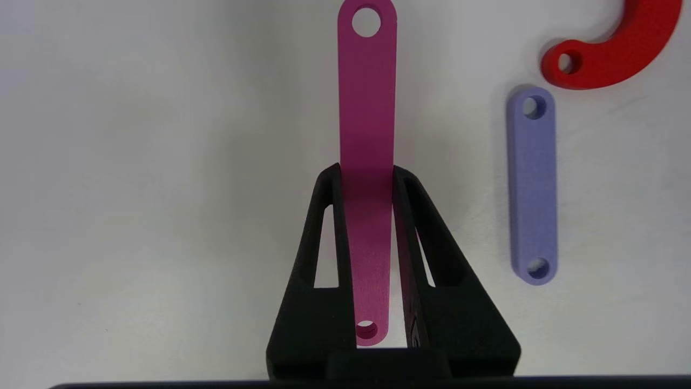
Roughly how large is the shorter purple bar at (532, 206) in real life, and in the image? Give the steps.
True span ≈ 8.7 cm
Endpoints: (530, 87), (534, 284)
Span in pixels = √((534 − 530)² + (284 − 87)²) = 197 px
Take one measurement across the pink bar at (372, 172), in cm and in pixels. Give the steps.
True span ≈ 1.7 cm
Endpoints: (341, 172), (392, 172)
Span in pixels = 392 − 341 = 51 px
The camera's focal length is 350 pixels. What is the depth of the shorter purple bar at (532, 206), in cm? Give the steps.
Depth = focal length × true span / span in pixels = 350 × 8.7 / 197 = 15.5 cm
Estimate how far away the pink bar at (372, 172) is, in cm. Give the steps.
Depth = focal length × true span / span in pixels = 350 × 1.7 / 51 = 11.7 cm
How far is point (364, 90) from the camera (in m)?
0.111
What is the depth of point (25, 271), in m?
0.166
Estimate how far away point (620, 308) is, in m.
0.166
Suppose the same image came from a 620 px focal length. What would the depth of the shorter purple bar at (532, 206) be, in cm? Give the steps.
Depth = focal length × true span / span in pixels = 620 × 8.7 / 197 = 27.4 cm
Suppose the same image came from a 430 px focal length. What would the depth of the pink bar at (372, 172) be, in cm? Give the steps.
Depth = focal length × true span / span in pixels = 430 × 1.7 / 51 = 14.3 cm
